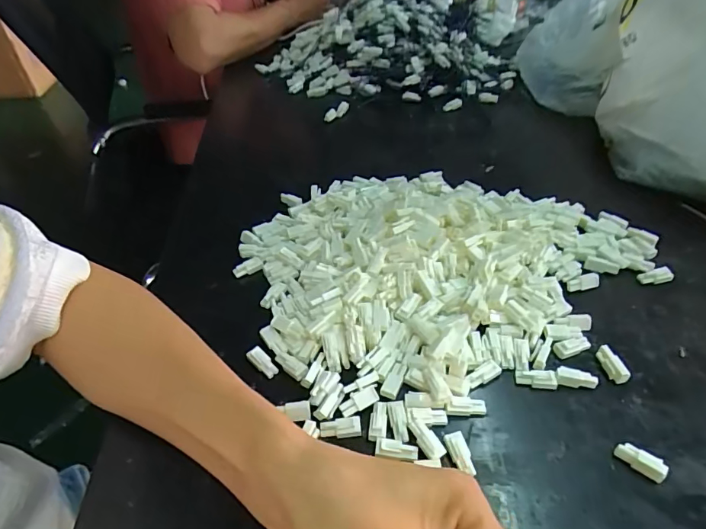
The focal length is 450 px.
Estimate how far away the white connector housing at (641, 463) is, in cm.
25.9
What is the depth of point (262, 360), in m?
0.310
